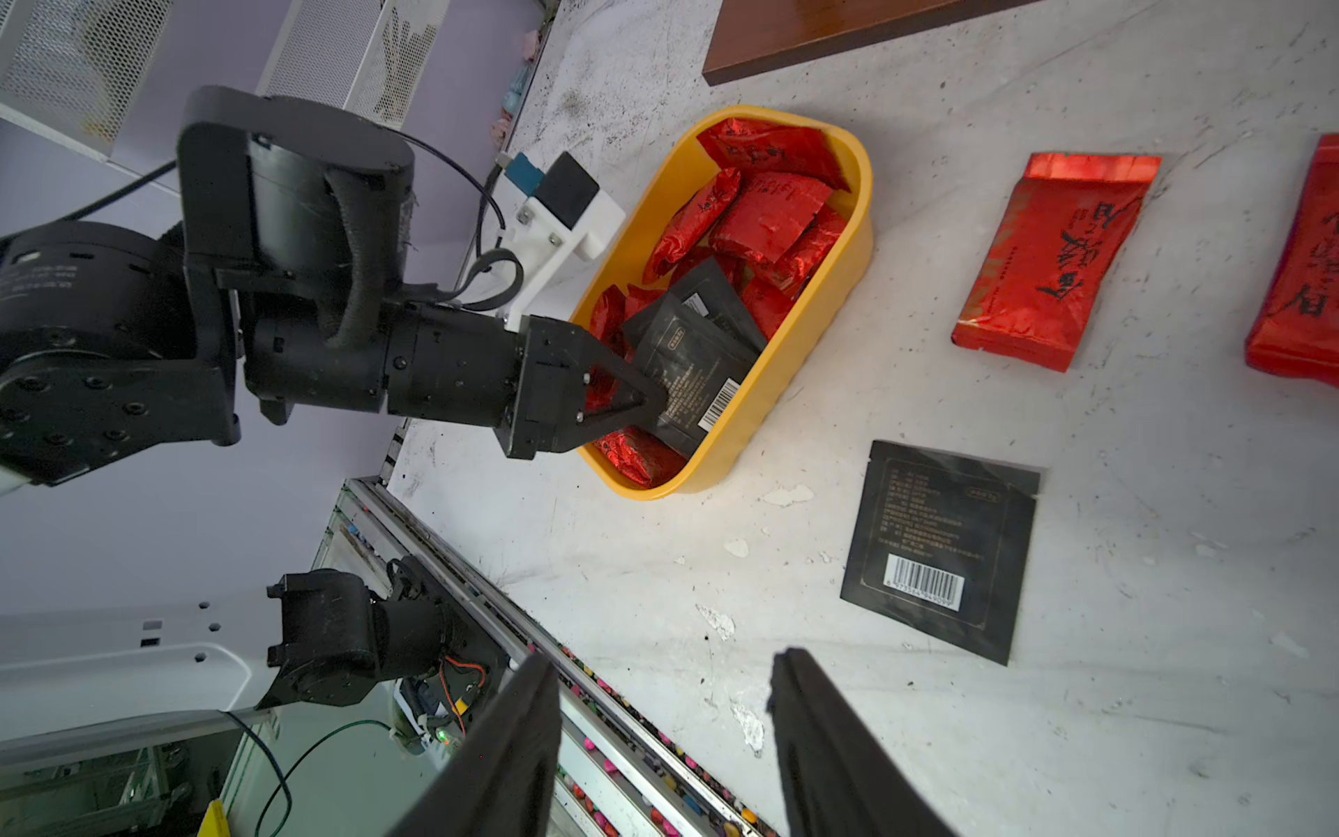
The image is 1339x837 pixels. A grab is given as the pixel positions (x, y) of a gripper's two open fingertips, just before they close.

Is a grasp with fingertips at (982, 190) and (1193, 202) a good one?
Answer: Yes

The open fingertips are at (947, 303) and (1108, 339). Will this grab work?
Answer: Yes

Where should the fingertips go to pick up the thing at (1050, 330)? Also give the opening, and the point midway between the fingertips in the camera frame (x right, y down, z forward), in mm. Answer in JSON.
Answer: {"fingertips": [[968, 251], [1136, 277]], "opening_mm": 74, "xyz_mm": [206, -72, 251]}

